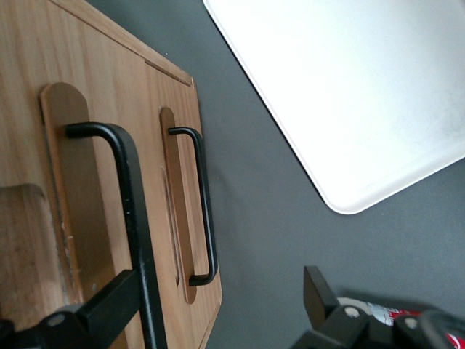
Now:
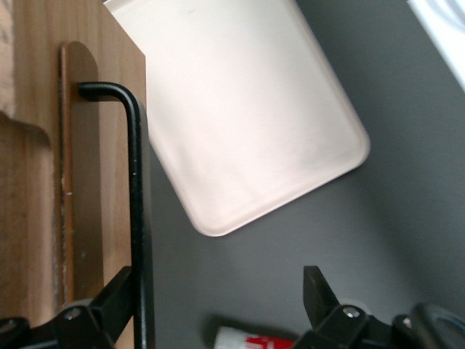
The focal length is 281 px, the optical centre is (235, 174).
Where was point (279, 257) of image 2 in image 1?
[418, 231]
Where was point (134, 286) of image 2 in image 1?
on the gripper
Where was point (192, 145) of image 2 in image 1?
[320, 122]
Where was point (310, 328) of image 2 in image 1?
on the gripper
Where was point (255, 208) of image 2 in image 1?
[391, 182]
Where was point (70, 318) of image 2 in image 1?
on the gripper
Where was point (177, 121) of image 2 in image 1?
[302, 98]
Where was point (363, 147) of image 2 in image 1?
out of view
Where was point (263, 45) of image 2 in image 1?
out of view
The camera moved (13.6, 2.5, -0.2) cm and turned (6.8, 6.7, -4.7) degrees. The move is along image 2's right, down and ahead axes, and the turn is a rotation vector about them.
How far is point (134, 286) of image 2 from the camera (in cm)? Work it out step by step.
In image 1: it moves with the camera, so can't triangulate
Depth ≈ 13.5 cm
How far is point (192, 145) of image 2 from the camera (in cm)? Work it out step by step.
In image 1: (320, 122)
Lens distortion: small
With the camera's turn undone = (320, 122) rotated by (-6.8, -6.7, 4.7) degrees = (287, 162)
Parallax in x = 287 - 192 = 95 px
Pixels from centre = 287 - 235 = 52 px
Depth = (focal length × move right - pixels from centre × move ahead) / parallax = (281 × 13.6 - 52 × (-0.2)) / 95 = (3821.6 - (-10.4)) / 95 = 3832 / 95 = 40.3 cm
